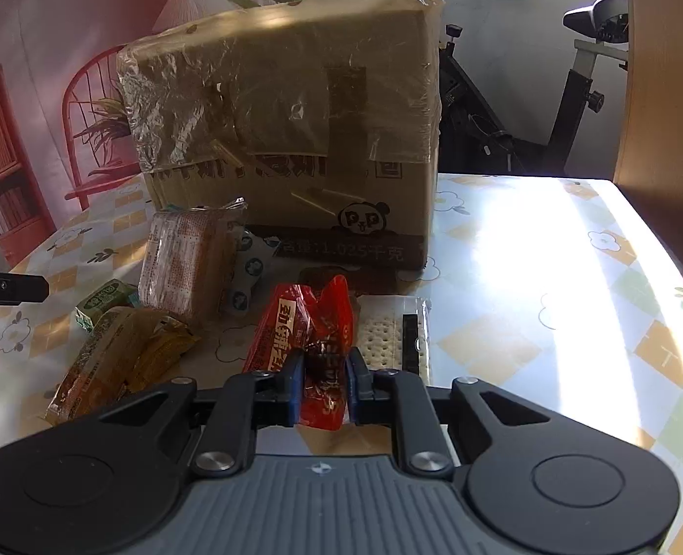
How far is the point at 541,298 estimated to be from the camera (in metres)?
0.27

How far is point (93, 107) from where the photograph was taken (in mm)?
703

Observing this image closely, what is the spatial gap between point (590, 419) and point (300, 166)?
27.6cm

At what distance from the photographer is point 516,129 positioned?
45.75 inches

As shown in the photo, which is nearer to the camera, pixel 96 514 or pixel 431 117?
pixel 96 514

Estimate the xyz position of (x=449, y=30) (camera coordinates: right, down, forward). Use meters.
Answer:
(0.351, -0.767, 0.919)

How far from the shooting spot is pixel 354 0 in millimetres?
191

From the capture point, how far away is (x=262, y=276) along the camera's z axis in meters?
0.33

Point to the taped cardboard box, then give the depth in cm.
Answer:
(286,140), 26.7 cm

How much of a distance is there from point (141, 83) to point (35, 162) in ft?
2.45

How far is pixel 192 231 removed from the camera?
0.861 ft

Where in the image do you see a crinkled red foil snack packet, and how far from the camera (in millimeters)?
[298,331], 135 millimeters

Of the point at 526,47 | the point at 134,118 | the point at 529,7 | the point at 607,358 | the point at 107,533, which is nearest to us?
the point at 107,533

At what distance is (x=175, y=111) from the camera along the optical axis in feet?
0.90

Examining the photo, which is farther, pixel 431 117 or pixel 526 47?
pixel 526 47

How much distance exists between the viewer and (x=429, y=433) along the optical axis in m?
0.07

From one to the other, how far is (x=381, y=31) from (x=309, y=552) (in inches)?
10.12

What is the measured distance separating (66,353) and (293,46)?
32.4 cm

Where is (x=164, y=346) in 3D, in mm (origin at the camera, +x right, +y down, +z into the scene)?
(-131, 52, 247)
